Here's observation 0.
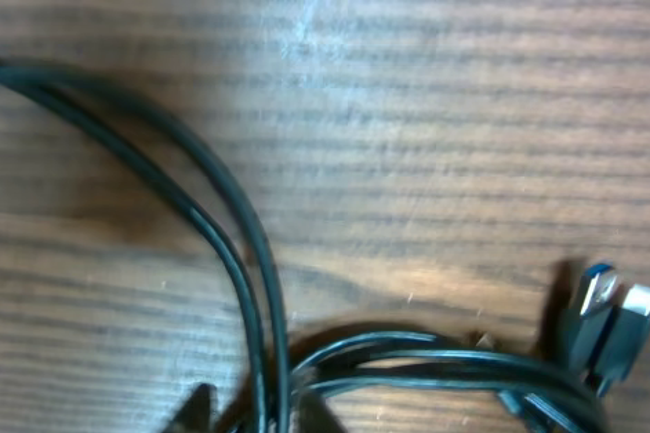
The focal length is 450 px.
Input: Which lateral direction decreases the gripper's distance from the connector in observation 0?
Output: Right
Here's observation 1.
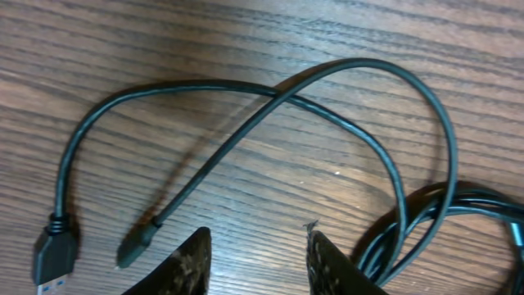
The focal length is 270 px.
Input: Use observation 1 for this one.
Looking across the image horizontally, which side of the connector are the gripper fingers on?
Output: Right
